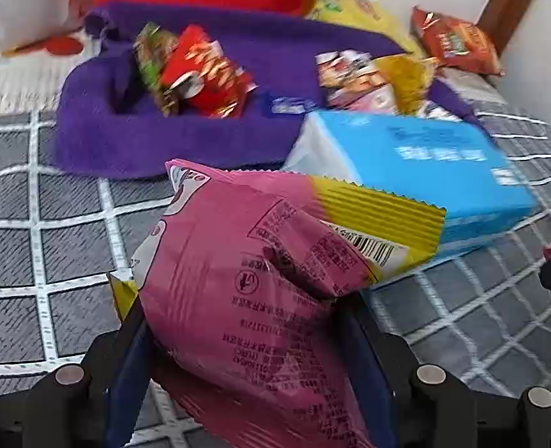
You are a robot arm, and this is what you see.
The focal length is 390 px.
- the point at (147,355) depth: 0.096 m
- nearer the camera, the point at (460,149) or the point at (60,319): The point at (60,319)
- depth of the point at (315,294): 0.104 m
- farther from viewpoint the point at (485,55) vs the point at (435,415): The point at (485,55)
